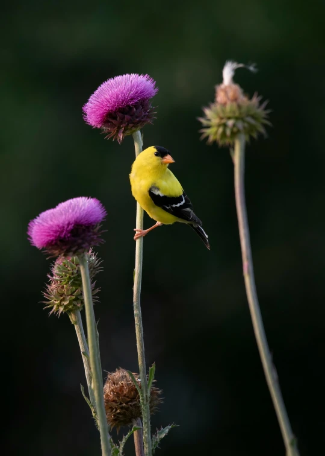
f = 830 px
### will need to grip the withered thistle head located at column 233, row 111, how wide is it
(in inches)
About 2.8 in.

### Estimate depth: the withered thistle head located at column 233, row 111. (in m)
Maybe 0.704 m.

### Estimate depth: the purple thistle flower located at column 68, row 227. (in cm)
70.8 cm, roughly.

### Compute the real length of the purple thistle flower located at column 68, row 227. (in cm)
I'd say 7.0 cm.

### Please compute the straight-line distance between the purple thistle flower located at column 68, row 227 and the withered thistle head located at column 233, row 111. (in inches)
Roughly 6.8 in in a straight line.

